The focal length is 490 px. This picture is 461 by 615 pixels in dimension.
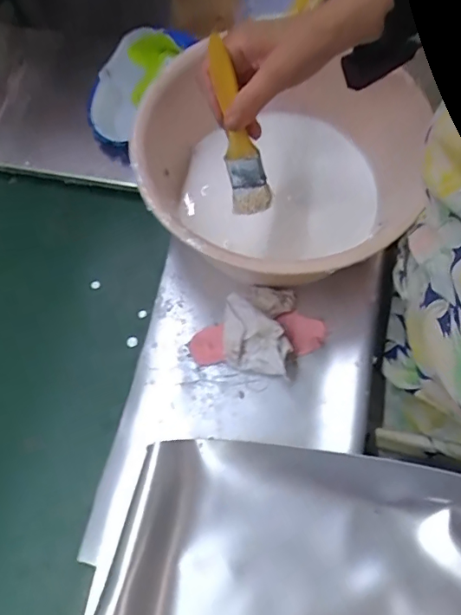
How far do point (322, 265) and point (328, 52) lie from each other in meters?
0.189

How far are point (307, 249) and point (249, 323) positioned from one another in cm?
12.4

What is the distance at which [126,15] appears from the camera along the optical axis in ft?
2.657

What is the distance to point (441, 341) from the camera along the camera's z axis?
1.111ft

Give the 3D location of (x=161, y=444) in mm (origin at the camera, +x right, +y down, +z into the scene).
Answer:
(-68, 135, 482)

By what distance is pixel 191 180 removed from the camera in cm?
59.7

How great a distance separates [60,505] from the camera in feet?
1.674

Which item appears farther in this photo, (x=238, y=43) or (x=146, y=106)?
(x=146, y=106)

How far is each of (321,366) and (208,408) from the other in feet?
0.434

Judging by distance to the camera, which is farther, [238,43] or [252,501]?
[252,501]

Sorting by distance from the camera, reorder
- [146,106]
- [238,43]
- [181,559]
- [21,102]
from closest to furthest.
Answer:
[238,43] → [181,559] → [146,106] → [21,102]

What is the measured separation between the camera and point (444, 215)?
0.357 meters

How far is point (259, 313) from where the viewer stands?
519 mm

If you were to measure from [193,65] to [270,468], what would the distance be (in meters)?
0.459

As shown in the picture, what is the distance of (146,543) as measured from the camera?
44.0 centimetres

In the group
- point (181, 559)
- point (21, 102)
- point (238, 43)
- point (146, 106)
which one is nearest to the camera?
point (238, 43)

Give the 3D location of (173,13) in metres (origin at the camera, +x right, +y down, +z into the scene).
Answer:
(-0.105, -0.544, 0.907)

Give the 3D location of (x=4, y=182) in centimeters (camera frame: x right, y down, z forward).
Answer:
(-31.3, -17.4, 68.2)

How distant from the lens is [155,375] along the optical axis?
54.8 cm

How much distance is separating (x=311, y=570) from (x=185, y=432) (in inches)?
7.01

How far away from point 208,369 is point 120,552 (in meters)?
0.198

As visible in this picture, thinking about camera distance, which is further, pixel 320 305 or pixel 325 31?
pixel 320 305

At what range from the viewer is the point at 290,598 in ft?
1.462
